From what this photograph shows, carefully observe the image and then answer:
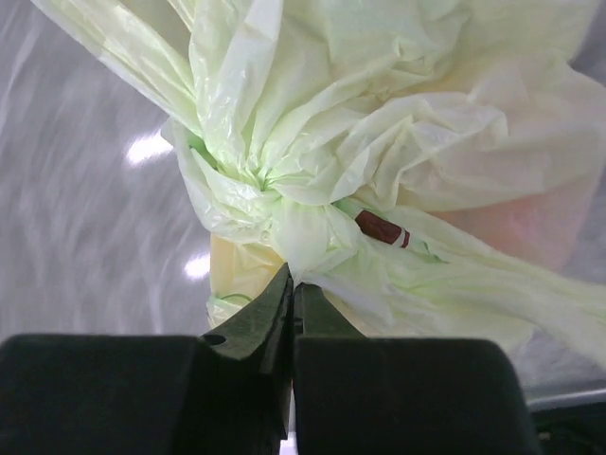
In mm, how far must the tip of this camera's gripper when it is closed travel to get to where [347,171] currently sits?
45

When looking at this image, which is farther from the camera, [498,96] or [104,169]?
[104,169]

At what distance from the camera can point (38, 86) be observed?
0.866 ft

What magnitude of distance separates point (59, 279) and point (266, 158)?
0.901 feet

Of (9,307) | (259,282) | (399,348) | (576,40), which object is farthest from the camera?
(9,307)

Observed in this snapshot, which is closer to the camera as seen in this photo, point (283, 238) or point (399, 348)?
point (399, 348)

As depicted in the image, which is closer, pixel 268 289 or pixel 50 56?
pixel 268 289

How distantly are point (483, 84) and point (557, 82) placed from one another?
45mm

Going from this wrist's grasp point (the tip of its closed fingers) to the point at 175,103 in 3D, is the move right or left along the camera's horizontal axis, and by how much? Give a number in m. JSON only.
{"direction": "left", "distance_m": 0.054}

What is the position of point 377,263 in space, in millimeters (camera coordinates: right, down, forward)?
(27, 15, 152)

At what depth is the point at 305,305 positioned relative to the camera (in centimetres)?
9.7

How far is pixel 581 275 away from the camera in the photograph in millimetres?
239

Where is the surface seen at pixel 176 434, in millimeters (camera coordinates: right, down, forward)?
(-11, 17, 30)

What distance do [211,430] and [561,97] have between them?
0.23 m

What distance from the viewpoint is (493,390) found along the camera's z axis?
0.101 feet

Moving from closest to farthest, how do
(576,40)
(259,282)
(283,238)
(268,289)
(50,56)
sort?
(268,289), (283,238), (259,282), (576,40), (50,56)

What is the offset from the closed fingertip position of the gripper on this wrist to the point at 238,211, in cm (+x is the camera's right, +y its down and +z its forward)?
(-2.5, -2.4, 0.7)

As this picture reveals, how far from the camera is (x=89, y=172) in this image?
279mm

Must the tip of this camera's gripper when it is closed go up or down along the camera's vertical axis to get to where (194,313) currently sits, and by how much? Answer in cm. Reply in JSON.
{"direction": "down", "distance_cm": 5.3}

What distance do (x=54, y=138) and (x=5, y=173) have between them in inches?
2.37

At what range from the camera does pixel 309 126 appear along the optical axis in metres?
0.15

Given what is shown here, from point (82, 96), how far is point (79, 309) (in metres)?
0.18

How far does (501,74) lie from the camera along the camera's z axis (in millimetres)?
184

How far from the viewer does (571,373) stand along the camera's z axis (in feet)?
0.86

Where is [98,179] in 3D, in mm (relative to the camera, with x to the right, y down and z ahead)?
(-161, -35, 280)

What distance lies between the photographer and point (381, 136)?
0.507 feet

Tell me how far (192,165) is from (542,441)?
0.955ft
